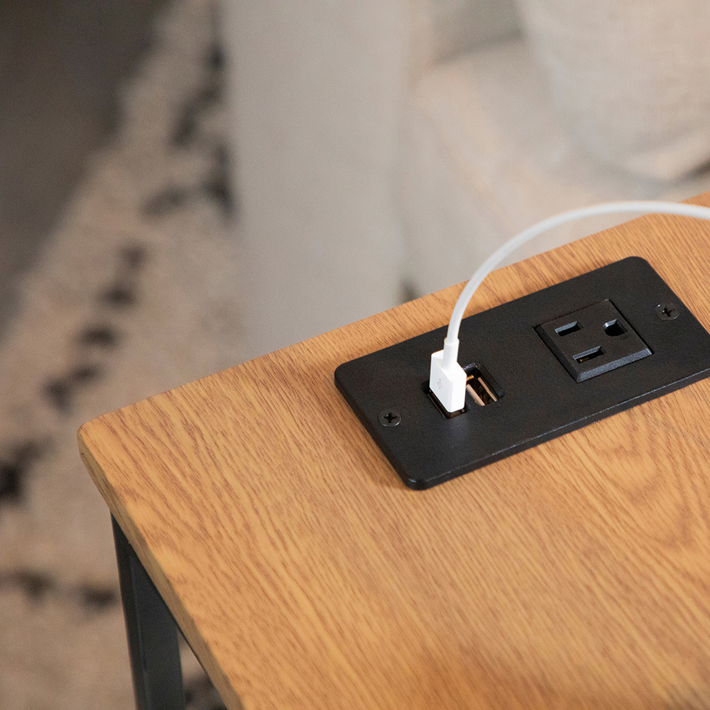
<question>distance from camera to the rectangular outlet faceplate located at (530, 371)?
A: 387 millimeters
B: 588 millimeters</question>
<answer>B</answer>
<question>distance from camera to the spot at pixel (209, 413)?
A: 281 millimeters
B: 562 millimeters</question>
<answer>B</answer>
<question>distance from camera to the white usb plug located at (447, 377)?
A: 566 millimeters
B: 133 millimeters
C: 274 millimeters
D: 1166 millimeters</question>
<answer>A</answer>
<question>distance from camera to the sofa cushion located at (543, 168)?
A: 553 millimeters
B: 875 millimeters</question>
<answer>B</answer>
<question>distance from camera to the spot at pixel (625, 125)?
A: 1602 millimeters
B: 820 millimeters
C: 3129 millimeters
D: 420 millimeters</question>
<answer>B</answer>
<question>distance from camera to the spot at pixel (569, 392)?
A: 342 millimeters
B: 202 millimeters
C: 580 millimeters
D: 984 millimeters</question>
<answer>C</answer>
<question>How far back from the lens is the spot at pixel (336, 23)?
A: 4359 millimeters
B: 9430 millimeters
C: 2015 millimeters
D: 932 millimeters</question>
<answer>D</answer>
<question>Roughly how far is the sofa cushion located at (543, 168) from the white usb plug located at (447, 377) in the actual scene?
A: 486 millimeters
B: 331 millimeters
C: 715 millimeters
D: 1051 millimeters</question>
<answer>B</answer>
